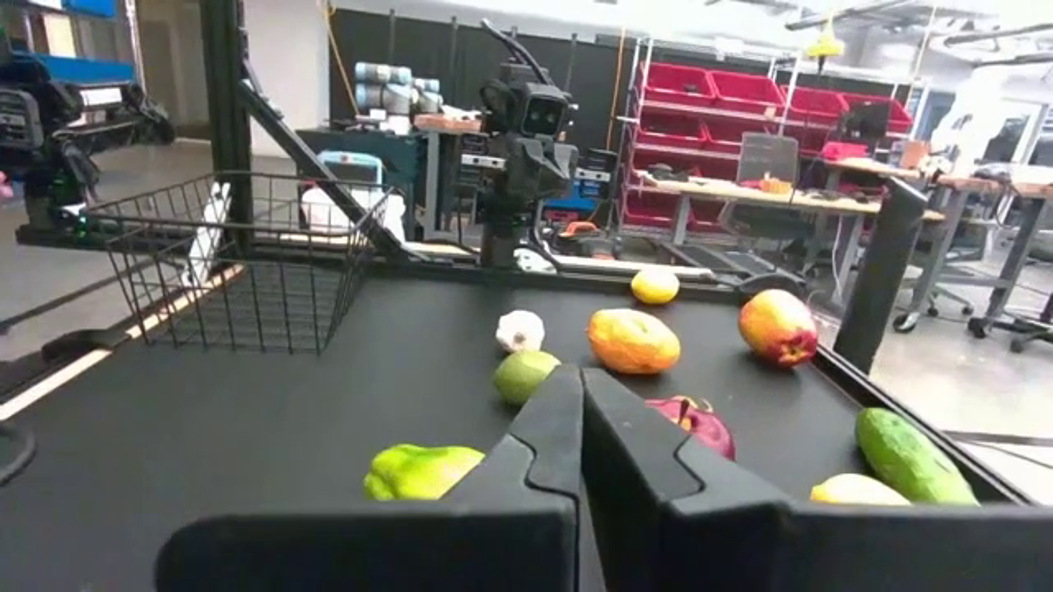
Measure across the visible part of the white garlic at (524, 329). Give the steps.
Actual size ≈ 5.0 cm
Edge pixels: (495, 333), (544, 327)
Size in the image = sqrt((544 - 495)^2 + (333 - 327)^2) = 49 px
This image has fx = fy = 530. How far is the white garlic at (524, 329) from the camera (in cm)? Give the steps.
Distance from the camera = focal length * actual size / size in the image = 530 * 5.0 / 49 = 54.1 cm
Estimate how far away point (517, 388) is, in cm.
43.4
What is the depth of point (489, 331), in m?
0.597
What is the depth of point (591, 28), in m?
4.295
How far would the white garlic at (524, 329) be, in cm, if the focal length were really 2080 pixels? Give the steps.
Distance from the camera = focal length * actual size / size in the image = 2080 * 5.0 / 49 = 212.2 cm
